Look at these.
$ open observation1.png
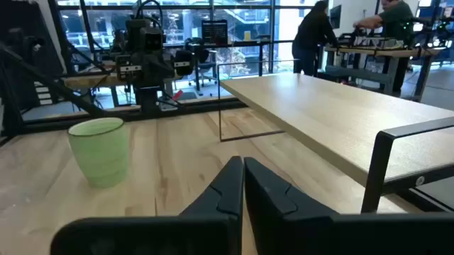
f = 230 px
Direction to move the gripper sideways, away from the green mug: right.
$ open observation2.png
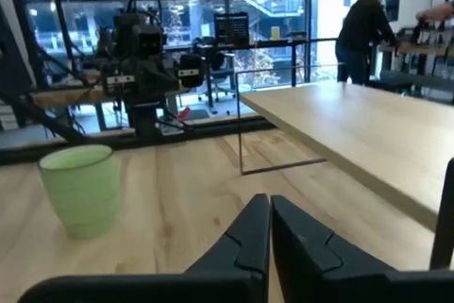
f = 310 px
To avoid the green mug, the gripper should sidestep right.
